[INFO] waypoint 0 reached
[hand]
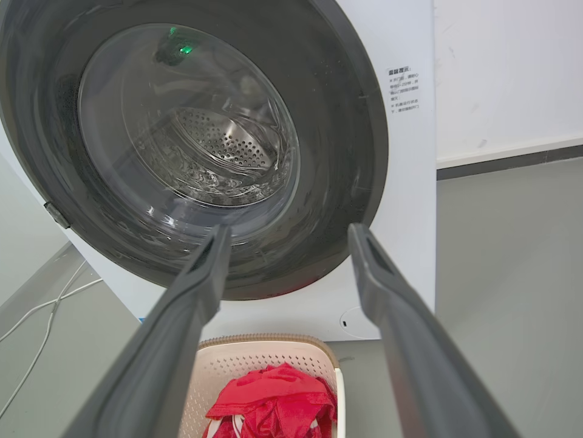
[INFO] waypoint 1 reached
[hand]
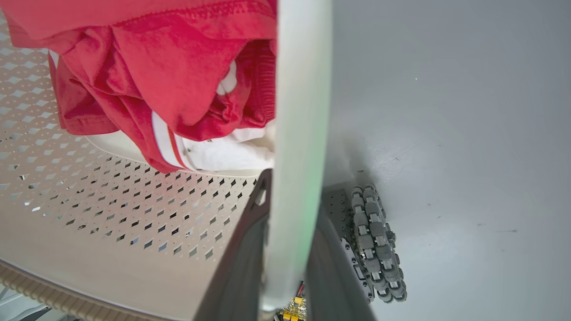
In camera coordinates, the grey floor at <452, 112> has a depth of 0.40 metres.
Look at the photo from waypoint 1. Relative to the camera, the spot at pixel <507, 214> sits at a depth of 0.45 metres.
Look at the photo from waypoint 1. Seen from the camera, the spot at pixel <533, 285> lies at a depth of 0.51 metres.
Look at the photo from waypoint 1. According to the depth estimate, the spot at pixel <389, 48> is 0.38 metres from the camera.
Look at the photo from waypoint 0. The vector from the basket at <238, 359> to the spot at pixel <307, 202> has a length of 0.36 metres.
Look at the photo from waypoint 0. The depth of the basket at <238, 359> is 0.58 metres.
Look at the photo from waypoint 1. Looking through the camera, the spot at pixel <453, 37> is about 0.36 metres away.
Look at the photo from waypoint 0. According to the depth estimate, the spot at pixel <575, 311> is 0.57 metres from the camera.
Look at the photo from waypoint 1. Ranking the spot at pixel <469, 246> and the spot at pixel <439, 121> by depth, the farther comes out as the spot at pixel <469, 246>.
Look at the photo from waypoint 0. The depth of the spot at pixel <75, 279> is 1.19 metres.
